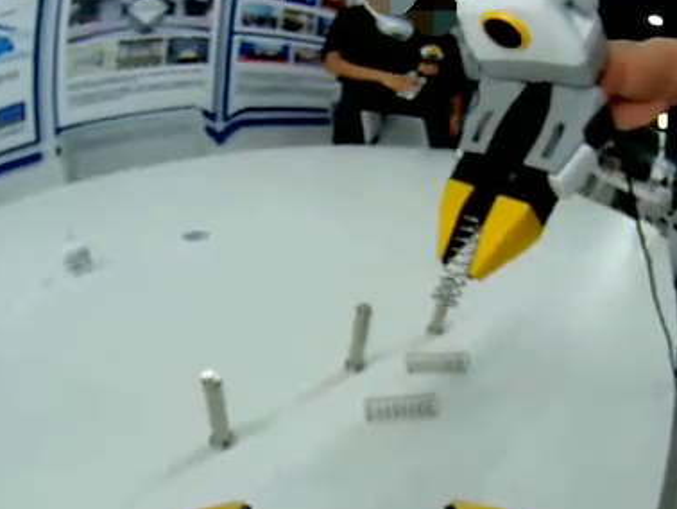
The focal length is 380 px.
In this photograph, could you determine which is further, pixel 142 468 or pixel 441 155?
pixel 441 155

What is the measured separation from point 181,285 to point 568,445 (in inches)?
15.77

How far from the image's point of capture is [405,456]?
21.9 cm

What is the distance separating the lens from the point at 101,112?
1.66 meters

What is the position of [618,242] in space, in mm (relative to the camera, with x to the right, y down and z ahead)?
(775, -74, 856)

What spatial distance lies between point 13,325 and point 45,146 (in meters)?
1.81

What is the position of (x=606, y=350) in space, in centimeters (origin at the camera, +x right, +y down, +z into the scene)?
(31.7, 9.7, 35.8)

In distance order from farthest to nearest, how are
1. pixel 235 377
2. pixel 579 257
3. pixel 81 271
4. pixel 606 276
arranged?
pixel 579 257
pixel 606 276
pixel 81 271
pixel 235 377

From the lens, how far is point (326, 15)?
7.670 ft

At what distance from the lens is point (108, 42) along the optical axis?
59.33 inches

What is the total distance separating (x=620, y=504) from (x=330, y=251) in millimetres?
427

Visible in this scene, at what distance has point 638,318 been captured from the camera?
17.74 inches

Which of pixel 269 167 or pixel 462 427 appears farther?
pixel 269 167

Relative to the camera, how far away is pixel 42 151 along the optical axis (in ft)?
4.90

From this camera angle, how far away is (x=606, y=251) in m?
0.74

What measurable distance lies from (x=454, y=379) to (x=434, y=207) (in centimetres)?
53.0

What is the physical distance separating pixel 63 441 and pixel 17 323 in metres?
0.19

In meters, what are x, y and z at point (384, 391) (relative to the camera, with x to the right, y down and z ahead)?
(0.035, 0.103, 0.274)

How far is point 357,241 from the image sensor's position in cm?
54.1

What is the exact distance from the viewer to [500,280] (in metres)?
0.48

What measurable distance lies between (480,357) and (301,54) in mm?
2552

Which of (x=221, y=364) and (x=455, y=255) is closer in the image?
(x=455, y=255)

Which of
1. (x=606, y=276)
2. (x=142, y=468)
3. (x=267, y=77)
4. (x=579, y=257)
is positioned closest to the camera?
(x=142, y=468)
